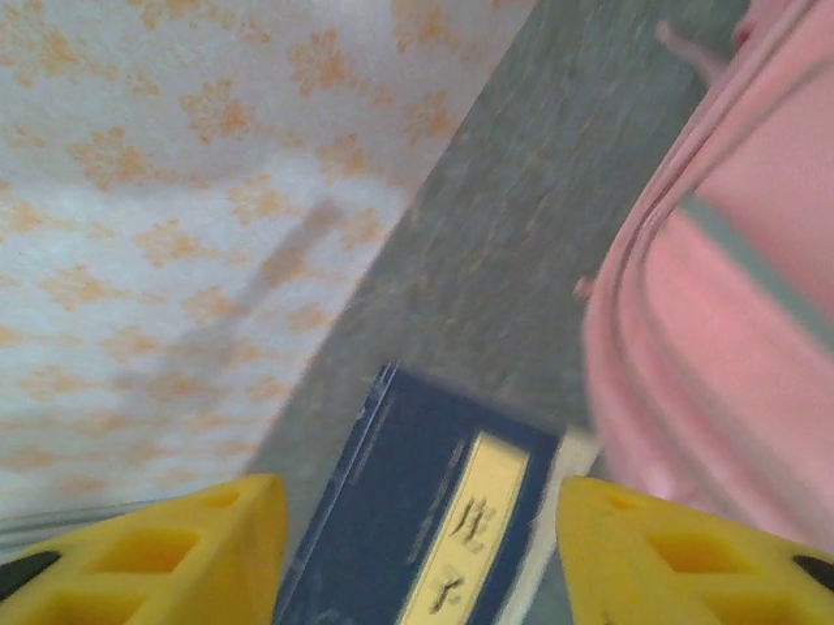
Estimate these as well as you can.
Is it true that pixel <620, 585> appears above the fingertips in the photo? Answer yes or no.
no
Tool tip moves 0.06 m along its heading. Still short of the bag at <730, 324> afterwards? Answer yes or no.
yes
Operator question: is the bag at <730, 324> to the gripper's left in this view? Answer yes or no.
no
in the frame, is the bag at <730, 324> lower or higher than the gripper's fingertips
higher
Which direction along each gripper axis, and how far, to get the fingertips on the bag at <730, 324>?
right by 0.129 m / down by 0.027 m / forward by 0.120 m
